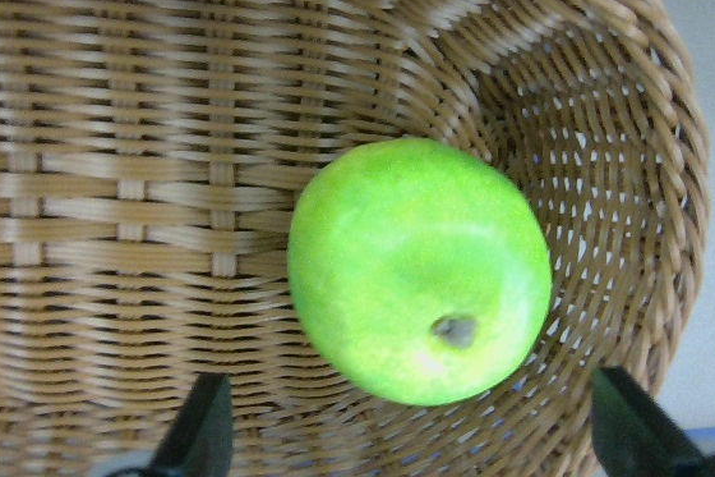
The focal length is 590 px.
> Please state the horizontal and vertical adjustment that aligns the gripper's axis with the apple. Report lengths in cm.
I'd say 0.4 cm right and 3.0 cm up.
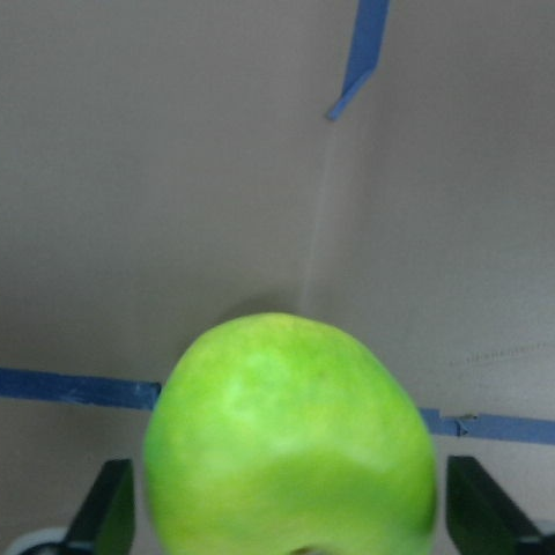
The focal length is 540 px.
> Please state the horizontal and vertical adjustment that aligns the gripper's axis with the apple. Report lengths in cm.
I'd say 0.1 cm left and 1.6 cm up.
